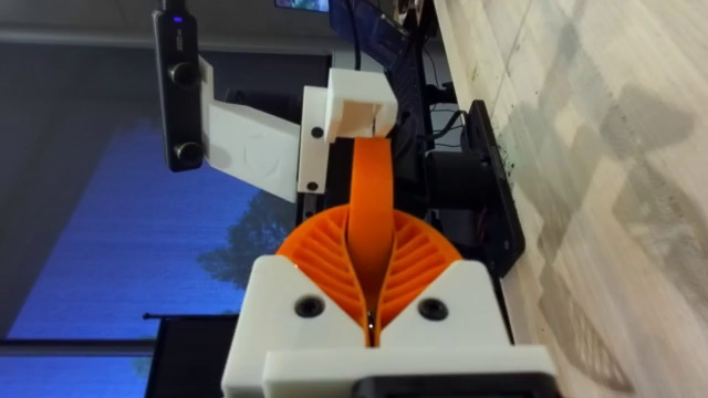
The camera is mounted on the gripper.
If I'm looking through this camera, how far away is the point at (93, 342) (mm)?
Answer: 2241 mm
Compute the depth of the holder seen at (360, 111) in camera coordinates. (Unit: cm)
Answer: 20.6 cm
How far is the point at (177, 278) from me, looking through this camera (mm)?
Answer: 2461 mm
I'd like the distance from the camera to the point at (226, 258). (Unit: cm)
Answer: 256.6 cm
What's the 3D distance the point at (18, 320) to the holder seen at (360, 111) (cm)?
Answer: 291.9 cm
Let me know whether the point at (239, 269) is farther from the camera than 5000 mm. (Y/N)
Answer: N
